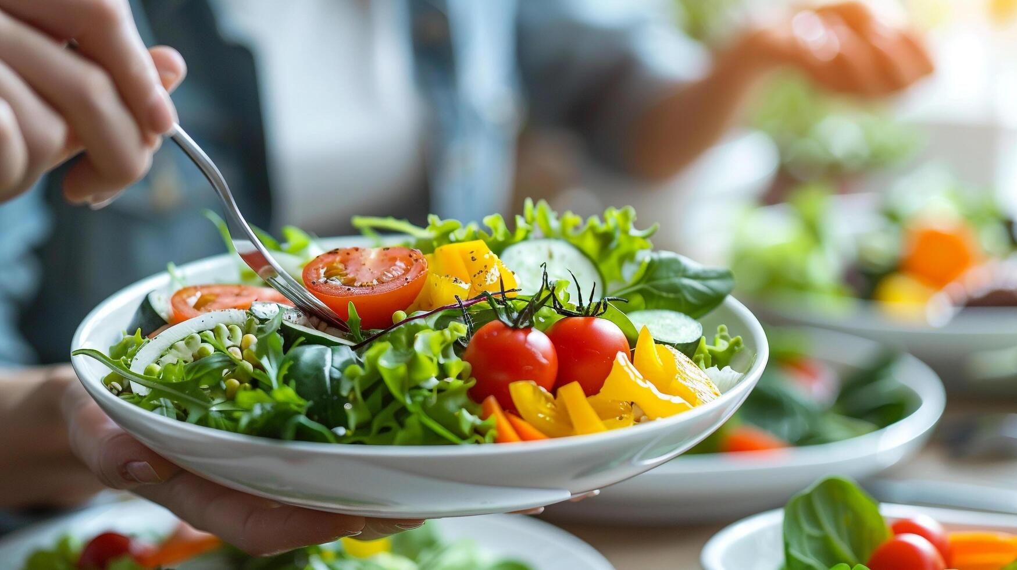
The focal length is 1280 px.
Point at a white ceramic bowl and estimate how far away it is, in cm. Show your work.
Position in the image: (407, 463)
Edge pixels: (102, 407), (722, 423)
Size in the image = √((722 − 102)² + (423 − 407)²) = 620 px
Actual size ≈ 19.0 cm
Depth = focal length × actual size ÷ size in the image = 1280 × 19.0 ÷ 620 = 39.2 cm
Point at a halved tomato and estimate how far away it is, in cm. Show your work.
Position in the image: (367, 281)
Edge pixels: (304, 282), (425, 279)
Size in the image = √((425 − 304)² + (282 − 279)²) = 121 px
Actual size ≈ 4.5 cm
Depth = focal length × actual size ÷ size in the image = 1280 × 4.5 ÷ 121 = 47.6 cm
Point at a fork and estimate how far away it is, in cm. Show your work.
Position in the image: (251, 239)
Edge pixels: (170, 129), (341, 329)
Size in the image = √((341 − 170)² + (329 − 129)²) = 263 px
Actual size ≈ 9.8 cm
Depth = focal length × actual size ÷ size in the image = 1280 × 9.8 ÷ 263 = 47.7 cm
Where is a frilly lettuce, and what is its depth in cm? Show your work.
Position in the image: (536, 223)
Edge pixels: (353, 223), (652, 245)
Size in the image = √((652 − 353)² + (245 − 223)²) = 300 px
Actual size ≈ 12.8 cm
Depth = focal length × actual size ÷ size in the image = 1280 × 12.8 ÷ 300 = 54.6 cm
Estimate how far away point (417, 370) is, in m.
0.407
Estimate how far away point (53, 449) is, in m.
0.621
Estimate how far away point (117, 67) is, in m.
0.453
